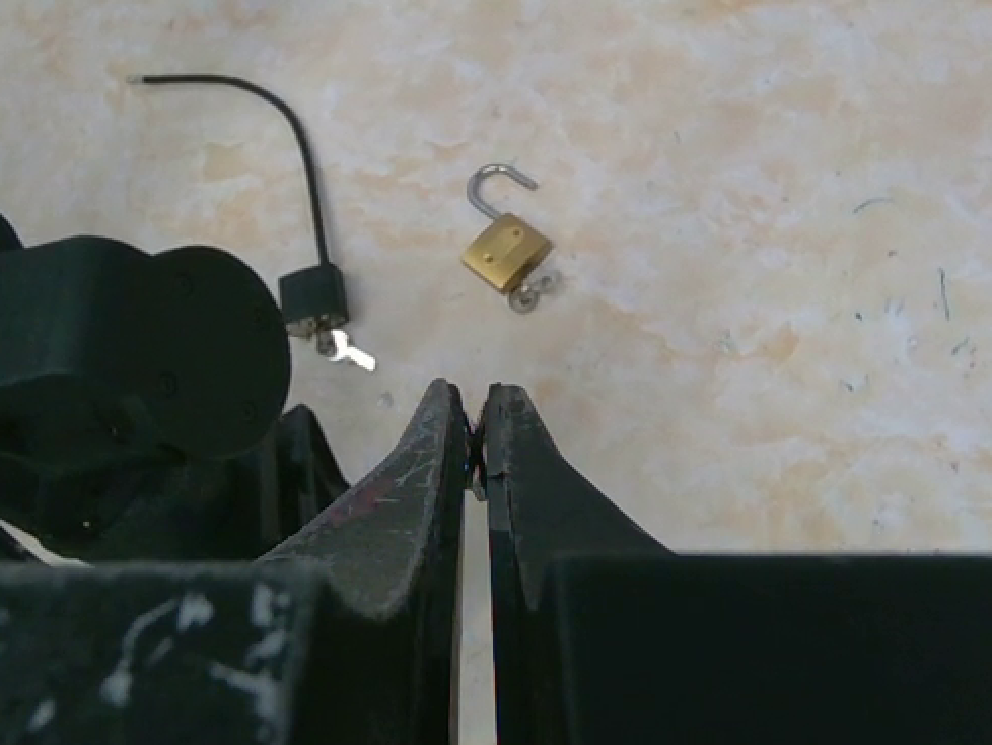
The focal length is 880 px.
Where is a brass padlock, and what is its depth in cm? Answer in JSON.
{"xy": [506, 252], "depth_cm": 45.3}
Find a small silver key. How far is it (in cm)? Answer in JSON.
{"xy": [339, 348], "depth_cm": 46.8}
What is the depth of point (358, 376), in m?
0.46
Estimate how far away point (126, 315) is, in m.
0.21
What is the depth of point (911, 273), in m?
0.41
